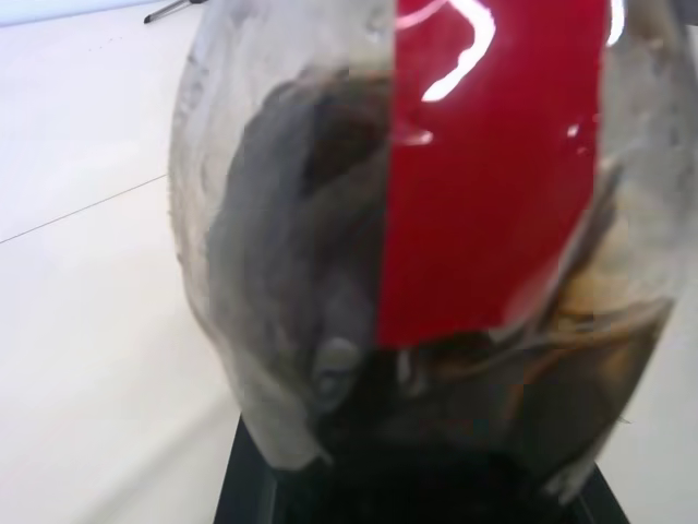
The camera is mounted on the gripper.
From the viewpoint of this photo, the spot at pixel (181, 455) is 14.5 cm away.
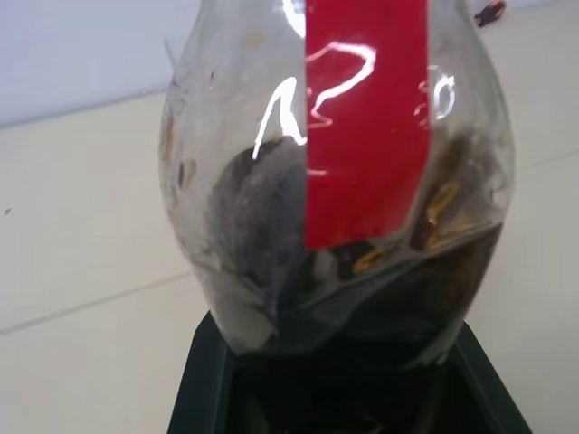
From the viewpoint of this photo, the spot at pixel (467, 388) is 6.3 cm away.
